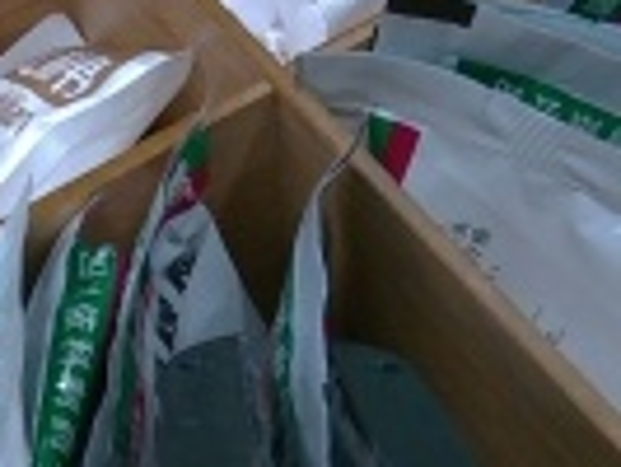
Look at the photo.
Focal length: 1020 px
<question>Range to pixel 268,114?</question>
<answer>Pixel 268,114 sits about 0.133 metres away.</answer>
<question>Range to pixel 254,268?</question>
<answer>Pixel 254,268 sits about 0.144 metres away.</answer>
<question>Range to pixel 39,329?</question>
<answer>Pixel 39,329 sits about 0.112 metres away.</answer>
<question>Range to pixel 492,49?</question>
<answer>Pixel 492,49 sits about 0.128 metres away.</answer>
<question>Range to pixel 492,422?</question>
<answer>Pixel 492,422 sits about 0.121 metres away.</answer>
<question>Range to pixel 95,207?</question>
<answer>Pixel 95,207 sits about 0.121 metres away.</answer>
